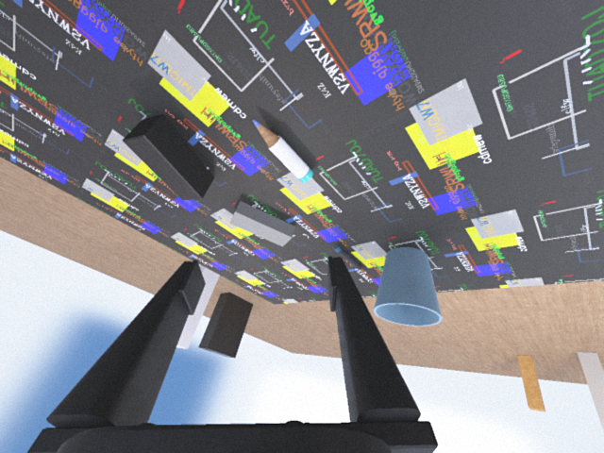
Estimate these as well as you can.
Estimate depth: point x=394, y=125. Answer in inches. 9.3 inches
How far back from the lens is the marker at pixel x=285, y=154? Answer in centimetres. 27.2 centimetres
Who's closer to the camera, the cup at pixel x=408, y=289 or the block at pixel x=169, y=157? the block
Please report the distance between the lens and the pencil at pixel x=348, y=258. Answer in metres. 0.436 metres
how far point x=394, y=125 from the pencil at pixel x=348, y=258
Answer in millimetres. 246 millimetres
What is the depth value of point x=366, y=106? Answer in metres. 0.227 metres
